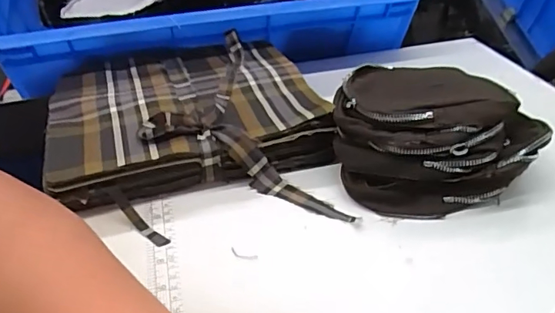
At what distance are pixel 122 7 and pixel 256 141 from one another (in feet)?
0.95

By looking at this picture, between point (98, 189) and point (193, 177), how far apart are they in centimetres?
7.7

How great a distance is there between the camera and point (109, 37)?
1.795 feet

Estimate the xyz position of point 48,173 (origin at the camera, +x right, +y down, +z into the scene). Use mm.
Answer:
(-179, 14, 384)

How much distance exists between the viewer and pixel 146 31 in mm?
547

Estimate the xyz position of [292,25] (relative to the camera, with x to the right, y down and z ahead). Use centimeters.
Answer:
(1.8, -16.0, 59.9)

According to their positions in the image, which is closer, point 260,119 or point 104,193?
point 104,193

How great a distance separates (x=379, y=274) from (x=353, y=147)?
4.52 inches

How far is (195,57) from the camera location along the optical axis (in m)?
0.57

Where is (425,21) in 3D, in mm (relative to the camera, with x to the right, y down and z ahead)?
(287, -262, 952)

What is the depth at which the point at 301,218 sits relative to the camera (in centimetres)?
38.6

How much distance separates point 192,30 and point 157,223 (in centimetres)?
26.2

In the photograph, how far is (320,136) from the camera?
0.43m

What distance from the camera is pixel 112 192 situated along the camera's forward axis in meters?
0.40

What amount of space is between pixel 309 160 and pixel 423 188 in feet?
0.34

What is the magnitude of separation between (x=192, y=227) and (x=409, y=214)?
0.17 metres

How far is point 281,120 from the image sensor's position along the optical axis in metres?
0.44

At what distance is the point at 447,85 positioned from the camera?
1.474 ft

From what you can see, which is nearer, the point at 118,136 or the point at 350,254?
the point at 350,254

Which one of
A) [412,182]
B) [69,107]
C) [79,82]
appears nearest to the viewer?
[412,182]

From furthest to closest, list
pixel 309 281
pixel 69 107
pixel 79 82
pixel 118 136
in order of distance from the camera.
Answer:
pixel 79 82
pixel 69 107
pixel 118 136
pixel 309 281

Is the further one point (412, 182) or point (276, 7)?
point (276, 7)

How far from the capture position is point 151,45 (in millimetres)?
561
